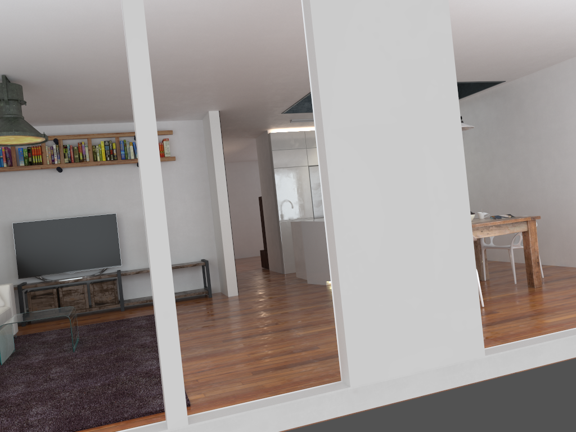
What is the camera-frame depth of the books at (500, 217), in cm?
547.2
